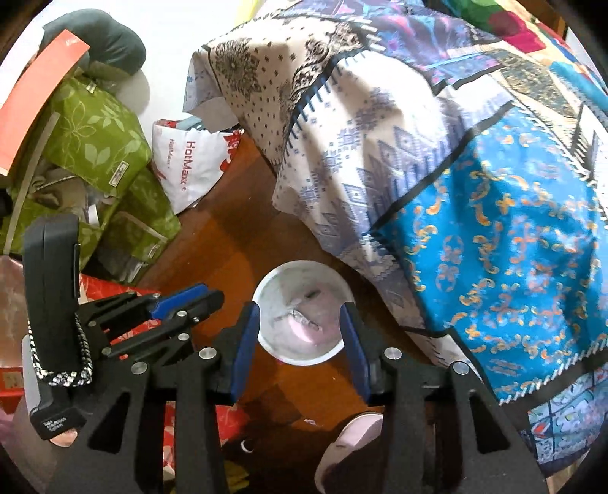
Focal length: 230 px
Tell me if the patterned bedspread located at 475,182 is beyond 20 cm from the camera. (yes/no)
No

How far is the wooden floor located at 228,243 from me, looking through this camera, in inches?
27.0

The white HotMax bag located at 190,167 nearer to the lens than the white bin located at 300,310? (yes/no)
No

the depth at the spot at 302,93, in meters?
0.152

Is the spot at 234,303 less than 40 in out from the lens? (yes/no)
Yes

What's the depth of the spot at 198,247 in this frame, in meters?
0.712

